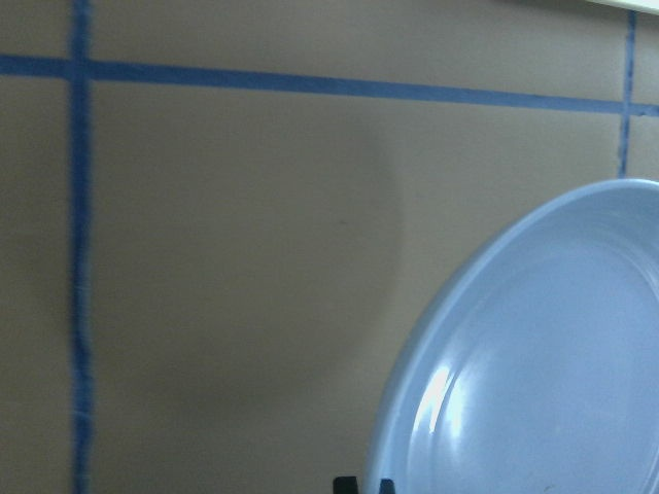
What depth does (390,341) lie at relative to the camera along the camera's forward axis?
1.016ft

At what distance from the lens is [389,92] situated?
0.927 ft

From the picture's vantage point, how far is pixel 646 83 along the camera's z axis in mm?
375

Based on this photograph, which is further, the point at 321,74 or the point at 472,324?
the point at 321,74

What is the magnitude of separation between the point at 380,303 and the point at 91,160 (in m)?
0.180

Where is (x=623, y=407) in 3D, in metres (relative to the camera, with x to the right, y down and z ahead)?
(0.131, 0.070, 0.213)

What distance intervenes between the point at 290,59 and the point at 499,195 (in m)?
0.169

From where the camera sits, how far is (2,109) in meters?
0.205

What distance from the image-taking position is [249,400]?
275mm

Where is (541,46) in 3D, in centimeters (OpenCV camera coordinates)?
(14.4, -13.8, 32.5)

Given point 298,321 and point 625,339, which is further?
point 298,321

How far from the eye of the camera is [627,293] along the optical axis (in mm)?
207

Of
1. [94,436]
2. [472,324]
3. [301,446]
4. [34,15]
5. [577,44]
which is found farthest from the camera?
[577,44]

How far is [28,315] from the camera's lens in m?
0.221

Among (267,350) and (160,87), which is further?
(267,350)

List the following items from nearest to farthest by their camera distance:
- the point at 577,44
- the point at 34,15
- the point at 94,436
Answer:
the point at 34,15
the point at 94,436
the point at 577,44

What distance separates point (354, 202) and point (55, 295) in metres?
0.163

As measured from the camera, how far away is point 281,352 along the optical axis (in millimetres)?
279

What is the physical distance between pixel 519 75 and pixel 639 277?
17.2 centimetres

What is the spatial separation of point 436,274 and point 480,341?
0.131m

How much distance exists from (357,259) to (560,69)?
0.202 meters

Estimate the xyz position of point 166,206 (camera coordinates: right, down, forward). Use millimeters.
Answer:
(-82, -22, 240)

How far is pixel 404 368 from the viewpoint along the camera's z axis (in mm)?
169
